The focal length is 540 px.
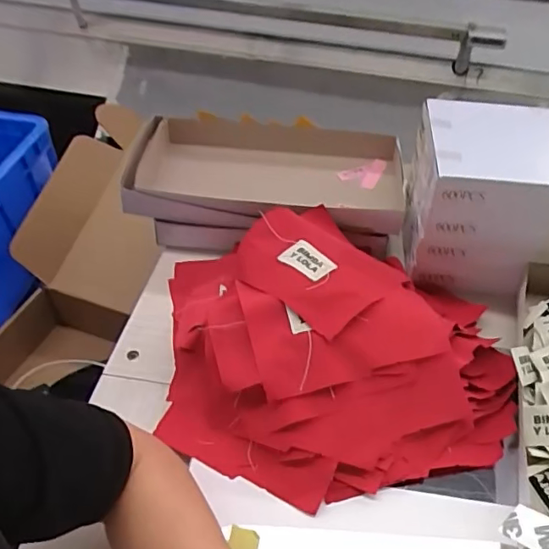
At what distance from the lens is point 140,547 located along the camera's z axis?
34.7 centimetres

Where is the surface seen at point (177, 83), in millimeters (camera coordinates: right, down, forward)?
(-188, -373, 1106)

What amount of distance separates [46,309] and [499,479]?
72.5cm

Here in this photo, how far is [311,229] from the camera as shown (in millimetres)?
558

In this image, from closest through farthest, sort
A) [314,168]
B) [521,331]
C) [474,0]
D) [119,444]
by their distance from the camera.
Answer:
[119,444] < [521,331] < [314,168] < [474,0]

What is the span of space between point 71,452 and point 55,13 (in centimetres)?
108.4

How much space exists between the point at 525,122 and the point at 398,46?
537mm

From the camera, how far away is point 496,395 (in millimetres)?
480

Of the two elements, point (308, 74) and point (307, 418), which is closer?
point (307, 418)

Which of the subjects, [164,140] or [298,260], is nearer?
[298,260]

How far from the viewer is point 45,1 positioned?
1.174 meters

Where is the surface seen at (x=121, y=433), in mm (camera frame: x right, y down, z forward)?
(-109, 114, 385)

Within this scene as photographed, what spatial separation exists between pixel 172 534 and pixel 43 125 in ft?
2.581

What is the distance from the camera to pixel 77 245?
2.848 ft

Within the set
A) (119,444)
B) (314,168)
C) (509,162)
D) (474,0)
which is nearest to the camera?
(119,444)

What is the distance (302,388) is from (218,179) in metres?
0.358

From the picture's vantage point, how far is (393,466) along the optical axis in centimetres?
43.6

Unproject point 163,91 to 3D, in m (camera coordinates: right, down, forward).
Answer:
(-0.218, -0.362, 1.124)

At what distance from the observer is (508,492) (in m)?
0.432

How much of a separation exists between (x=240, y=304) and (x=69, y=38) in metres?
0.909

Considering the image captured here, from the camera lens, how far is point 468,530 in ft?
1.361

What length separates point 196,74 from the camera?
109.3 cm
